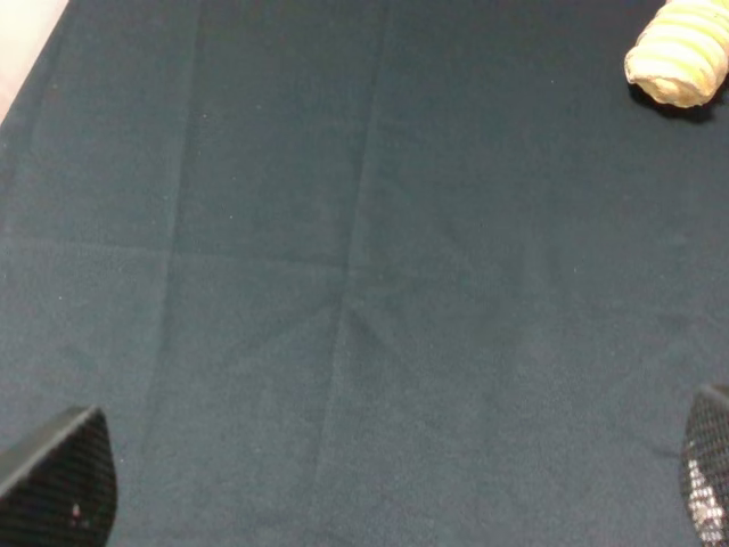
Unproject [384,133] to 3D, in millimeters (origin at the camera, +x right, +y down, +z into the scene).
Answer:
(13, -89, 453)

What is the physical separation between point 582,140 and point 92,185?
0.312 metres

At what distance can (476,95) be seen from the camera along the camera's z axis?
478 mm

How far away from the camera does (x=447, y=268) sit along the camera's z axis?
402 mm

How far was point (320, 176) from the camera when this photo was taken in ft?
1.414

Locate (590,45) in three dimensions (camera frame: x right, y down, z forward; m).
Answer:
(0.166, -0.165, 0.513)

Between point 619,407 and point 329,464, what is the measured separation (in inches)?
6.04

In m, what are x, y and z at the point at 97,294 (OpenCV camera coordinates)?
(-0.145, 0.013, 0.378)

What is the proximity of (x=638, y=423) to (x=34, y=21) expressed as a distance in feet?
1.532

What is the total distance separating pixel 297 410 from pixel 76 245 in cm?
16.0

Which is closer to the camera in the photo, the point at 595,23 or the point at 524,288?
the point at 524,288

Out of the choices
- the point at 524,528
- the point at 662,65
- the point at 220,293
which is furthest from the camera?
the point at 662,65

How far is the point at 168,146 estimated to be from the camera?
0.436m

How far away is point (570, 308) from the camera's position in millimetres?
393

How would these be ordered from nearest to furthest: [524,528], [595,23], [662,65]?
[524,528] < [662,65] < [595,23]

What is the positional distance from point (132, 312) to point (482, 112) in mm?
260

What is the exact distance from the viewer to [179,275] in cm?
38.8

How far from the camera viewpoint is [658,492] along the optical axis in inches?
13.47

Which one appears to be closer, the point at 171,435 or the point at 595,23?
the point at 171,435

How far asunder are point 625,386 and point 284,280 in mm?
193

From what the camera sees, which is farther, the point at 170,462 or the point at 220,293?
the point at 220,293

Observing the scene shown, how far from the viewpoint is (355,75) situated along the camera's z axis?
18.89 inches

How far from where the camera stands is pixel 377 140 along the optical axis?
0.450 metres
